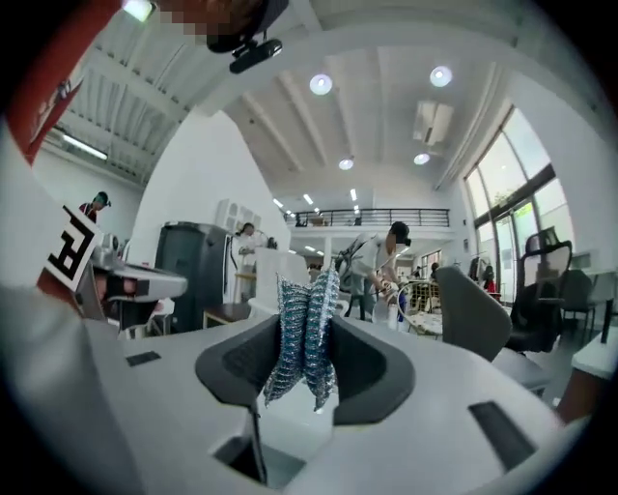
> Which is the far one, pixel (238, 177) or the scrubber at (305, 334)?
Pixel (238, 177), it's more distant.
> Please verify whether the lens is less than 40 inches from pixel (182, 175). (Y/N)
N.
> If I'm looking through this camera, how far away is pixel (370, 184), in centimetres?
Depth: 533.2 centimetres.
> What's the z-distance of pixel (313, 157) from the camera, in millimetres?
Around 6105 millimetres.
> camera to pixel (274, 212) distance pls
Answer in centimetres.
I'd say 392.4 centimetres.
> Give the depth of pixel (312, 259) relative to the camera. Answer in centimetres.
It's about 725.1 centimetres away.
